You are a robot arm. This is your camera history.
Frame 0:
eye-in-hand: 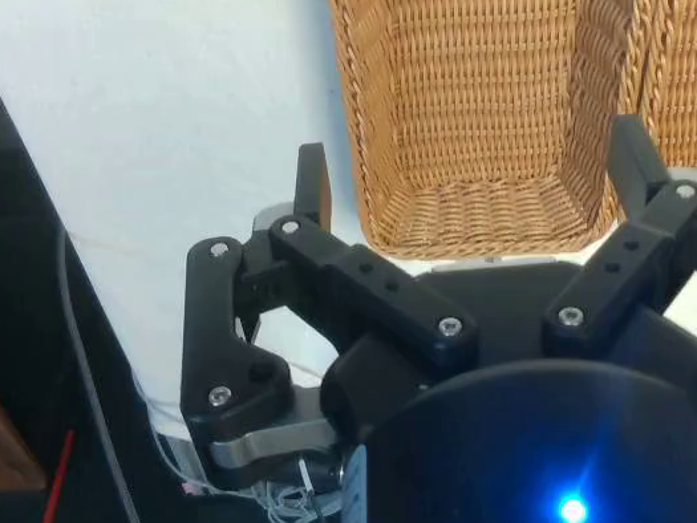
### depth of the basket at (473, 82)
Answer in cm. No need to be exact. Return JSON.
{"answer_cm": 60}

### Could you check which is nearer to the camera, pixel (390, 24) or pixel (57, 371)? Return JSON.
{"answer": "pixel (390, 24)"}

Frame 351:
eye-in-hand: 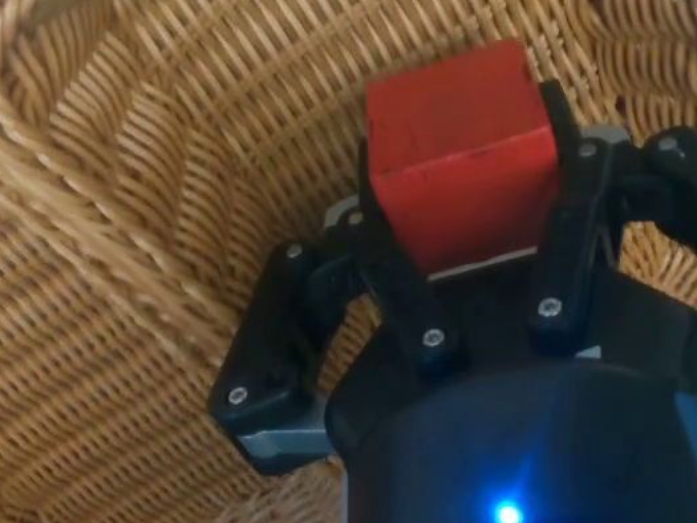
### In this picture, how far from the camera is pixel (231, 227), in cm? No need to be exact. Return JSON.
{"answer_cm": 28}

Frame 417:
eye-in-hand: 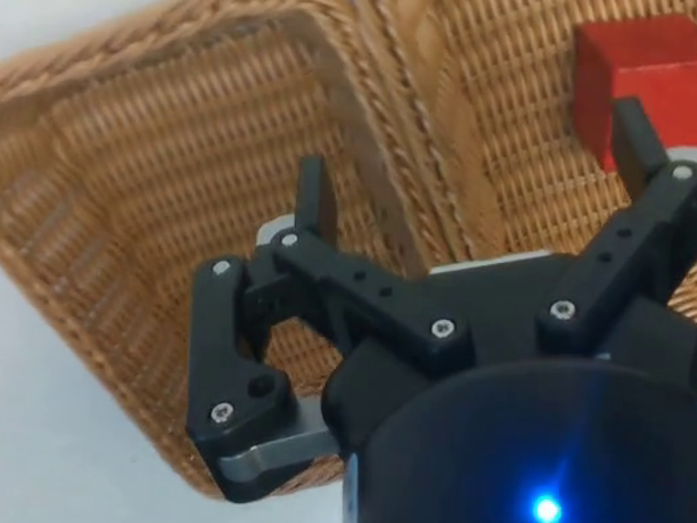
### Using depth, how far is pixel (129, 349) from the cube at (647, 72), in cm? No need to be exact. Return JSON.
{"answer_cm": 30}

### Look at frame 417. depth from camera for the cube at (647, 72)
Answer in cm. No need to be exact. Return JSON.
{"answer_cm": 34}

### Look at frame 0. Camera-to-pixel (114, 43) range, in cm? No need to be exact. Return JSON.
{"answer_cm": 59}

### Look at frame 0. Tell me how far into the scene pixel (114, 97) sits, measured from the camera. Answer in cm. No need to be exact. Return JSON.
{"answer_cm": 63}

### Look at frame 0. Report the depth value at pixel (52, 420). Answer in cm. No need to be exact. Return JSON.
{"answer_cm": 121}

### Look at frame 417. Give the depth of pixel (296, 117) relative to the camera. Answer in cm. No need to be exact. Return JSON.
{"answer_cm": 40}

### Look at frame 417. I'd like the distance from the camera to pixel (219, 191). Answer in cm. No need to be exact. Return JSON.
{"answer_cm": 43}

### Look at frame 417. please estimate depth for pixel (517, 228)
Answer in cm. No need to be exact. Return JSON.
{"answer_cm": 44}

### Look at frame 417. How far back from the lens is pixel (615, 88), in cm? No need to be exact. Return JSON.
{"answer_cm": 34}

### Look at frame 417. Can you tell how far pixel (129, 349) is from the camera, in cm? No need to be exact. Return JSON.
{"answer_cm": 44}

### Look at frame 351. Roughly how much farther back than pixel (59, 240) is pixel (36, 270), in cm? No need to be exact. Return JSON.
{"answer_cm": 7}

